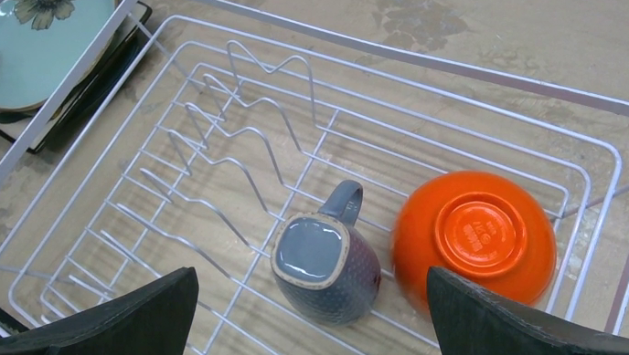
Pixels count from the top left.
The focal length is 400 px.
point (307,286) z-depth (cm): 21.4
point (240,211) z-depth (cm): 37.0
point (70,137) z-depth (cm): 45.5
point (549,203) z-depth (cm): 30.7
